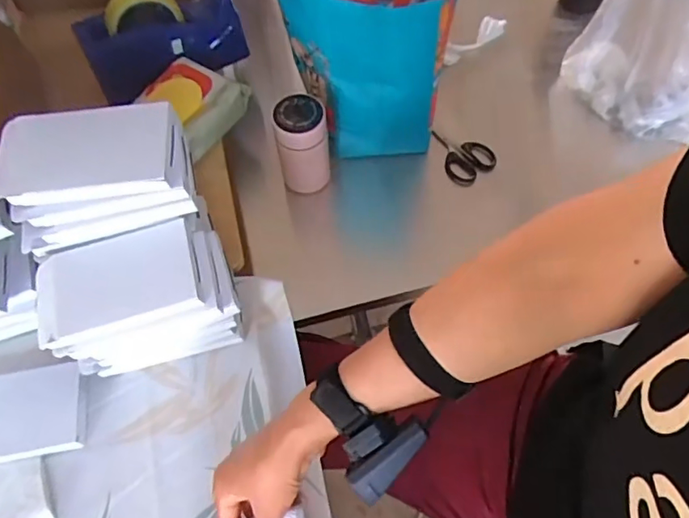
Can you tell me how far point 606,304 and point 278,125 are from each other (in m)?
0.431

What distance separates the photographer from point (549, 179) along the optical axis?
76.5cm

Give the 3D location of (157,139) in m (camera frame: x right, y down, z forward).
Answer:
(-0.176, -0.112, 0.513)

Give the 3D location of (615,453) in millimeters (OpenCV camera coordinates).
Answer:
(142, 102, 288)

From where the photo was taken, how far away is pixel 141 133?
1.691ft

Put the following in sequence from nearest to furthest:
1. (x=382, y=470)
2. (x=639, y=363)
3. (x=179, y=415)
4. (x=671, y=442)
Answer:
(x=671, y=442) < (x=639, y=363) < (x=382, y=470) < (x=179, y=415)

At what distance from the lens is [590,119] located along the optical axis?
2.640 ft

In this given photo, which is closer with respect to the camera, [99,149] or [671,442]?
[671,442]

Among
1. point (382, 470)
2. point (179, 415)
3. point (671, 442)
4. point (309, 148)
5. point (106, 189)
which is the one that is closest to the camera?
point (671, 442)

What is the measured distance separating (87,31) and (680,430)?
2.384 ft

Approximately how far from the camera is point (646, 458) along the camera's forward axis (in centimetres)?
26.0

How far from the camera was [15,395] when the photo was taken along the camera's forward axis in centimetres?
56.4

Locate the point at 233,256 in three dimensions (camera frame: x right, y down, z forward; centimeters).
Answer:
(-13.4, -0.3, 66.1)

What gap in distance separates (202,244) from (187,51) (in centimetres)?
35.0

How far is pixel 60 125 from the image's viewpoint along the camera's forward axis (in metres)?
0.515

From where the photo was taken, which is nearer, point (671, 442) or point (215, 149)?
point (671, 442)

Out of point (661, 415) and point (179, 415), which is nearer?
point (661, 415)

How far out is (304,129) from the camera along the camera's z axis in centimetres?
63.6

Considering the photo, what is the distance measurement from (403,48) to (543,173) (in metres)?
0.286

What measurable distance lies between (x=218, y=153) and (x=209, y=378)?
301 mm

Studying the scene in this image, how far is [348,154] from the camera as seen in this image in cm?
76.4

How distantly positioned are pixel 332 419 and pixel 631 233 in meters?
0.236

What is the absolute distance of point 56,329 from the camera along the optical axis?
0.480 meters
